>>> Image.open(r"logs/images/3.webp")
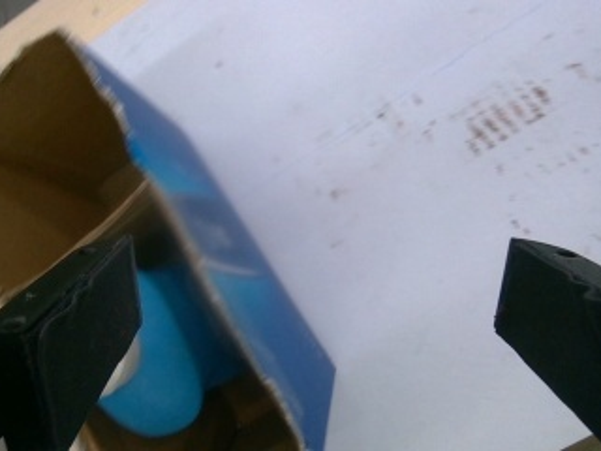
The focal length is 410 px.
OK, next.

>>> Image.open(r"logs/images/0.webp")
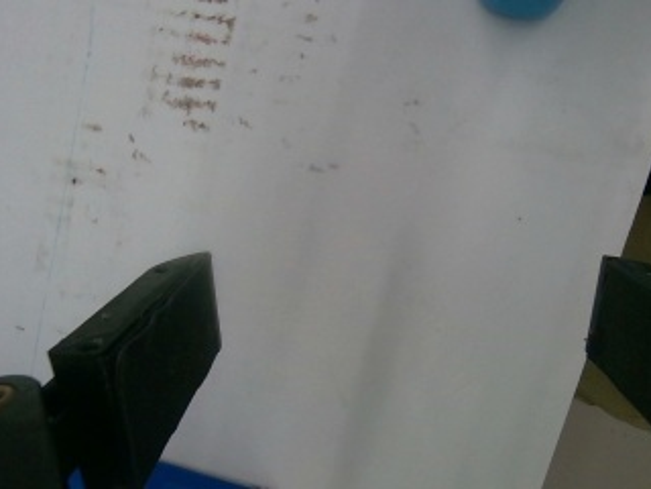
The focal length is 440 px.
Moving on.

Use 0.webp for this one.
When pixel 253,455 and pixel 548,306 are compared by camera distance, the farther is pixel 253,455.
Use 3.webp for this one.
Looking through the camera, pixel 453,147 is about 335 millimetres away.
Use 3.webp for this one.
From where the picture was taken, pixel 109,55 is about 365 millimetres away.
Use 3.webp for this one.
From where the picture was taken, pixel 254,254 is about 311 millimetres away.
